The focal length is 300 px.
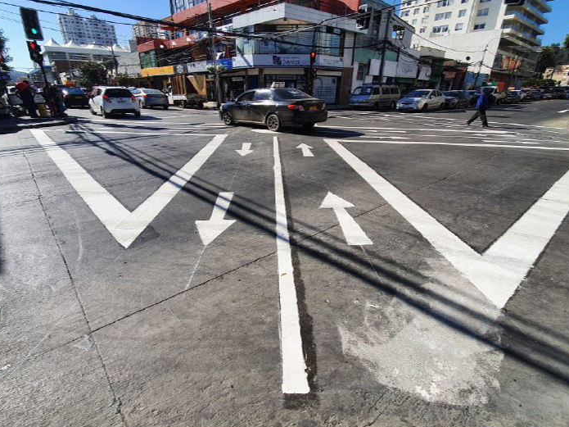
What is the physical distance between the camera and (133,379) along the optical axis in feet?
6.49

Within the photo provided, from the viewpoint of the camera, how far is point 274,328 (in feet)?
7.84

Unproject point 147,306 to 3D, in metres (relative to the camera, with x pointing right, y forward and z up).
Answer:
(-1.20, 2.60, -0.82)

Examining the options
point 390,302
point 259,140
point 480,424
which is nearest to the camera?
point 480,424

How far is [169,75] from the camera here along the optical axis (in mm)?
38917

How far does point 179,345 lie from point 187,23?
4504cm

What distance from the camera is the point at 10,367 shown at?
204 cm

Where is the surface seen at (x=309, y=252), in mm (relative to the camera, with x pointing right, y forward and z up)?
(290, 3441, -453)

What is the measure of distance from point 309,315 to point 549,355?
174cm

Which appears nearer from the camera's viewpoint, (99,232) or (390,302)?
(390,302)

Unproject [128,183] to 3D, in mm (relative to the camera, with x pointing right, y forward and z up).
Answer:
(-3022, 5646, 571)

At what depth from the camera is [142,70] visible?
44.1 meters

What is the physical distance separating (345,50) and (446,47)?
39.8 meters

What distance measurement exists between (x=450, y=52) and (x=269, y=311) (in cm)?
6937

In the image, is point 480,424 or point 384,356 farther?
point 384,356

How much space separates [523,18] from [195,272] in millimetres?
81892

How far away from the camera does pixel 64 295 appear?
2.74m

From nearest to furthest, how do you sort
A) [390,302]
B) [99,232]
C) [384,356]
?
[384,356]
[390,302]
[99,232]

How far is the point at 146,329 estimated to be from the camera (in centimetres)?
237

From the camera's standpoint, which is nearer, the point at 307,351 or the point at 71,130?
the point at 307,351

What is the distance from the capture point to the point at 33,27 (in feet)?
37.5

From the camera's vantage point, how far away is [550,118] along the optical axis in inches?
752

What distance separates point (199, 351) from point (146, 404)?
449mm
